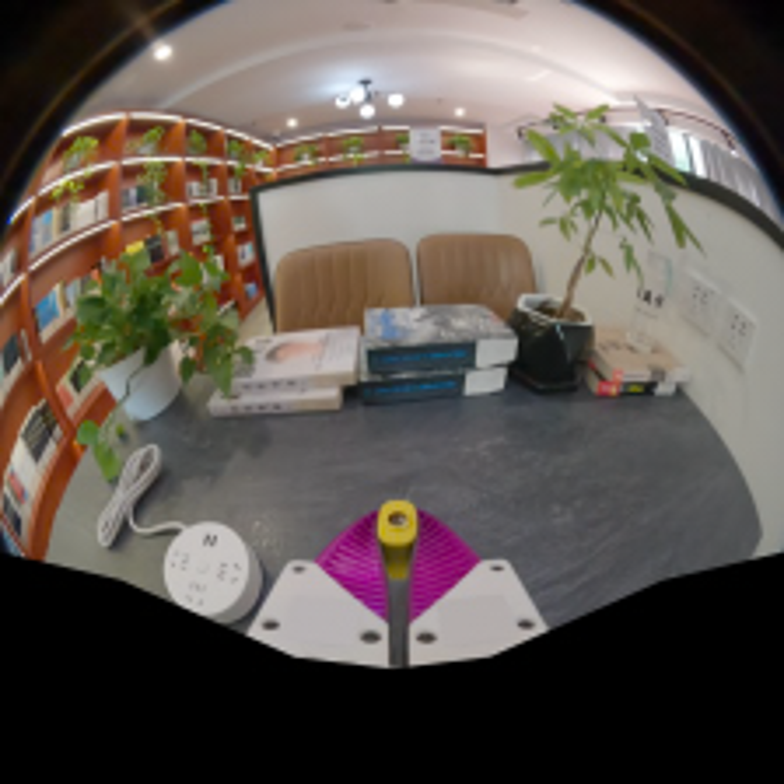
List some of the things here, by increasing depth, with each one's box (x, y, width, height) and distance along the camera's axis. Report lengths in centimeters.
1. white round power strip: [164, 522, 98, 101]; 19.2 cm
2. black plant pot: [508, 294, 84, 98]; 37.9 cm
3. thick blue-grey book: [364, 304, 154, 70]; 38.8 cm
4. white book: [206, 388, 137, 28]; 41.0 cm
5. white plant pot: [98, 346, 84, 74]; 41.4 cm
6. white book: [231, 326, 129, 66]; 43.9 cm
7. brown leather chair: [273, 238, 143, 94]; 83.6 cm
8. brown leather chair: [416, 234, 120, 84]; 93.4 cm
9. green leafy plant: [448, 133, 24, 21]; 326.2 cm
10. green leafy plant: [294, 144, 24, 20]; 338.2 cm
11. green leafy plant: [343, 136, 21, 28]; 341.7 cm

